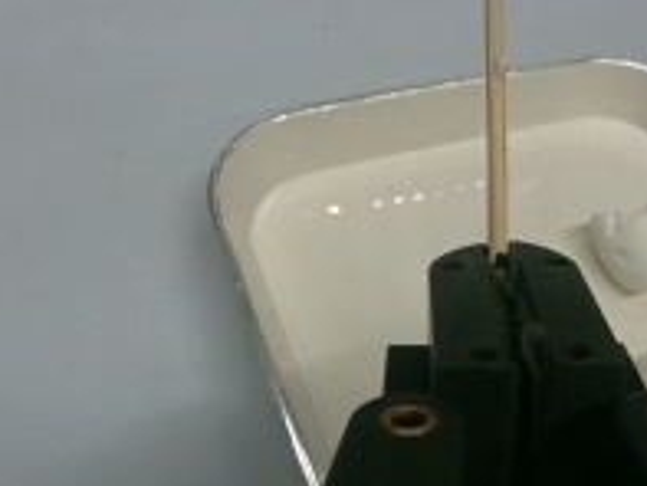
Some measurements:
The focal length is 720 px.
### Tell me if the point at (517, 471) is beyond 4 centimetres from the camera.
Yes

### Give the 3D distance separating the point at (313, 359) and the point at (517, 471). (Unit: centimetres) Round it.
Around 9 centimetres.

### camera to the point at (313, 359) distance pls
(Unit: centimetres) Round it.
Around 17 centimetres.

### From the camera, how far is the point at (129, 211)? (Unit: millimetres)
Looks like 198 millimetres.

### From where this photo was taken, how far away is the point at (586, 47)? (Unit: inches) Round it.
About 10 inches from the camera.

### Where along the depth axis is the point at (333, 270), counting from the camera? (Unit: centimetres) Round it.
Roughly 18 centimetres.

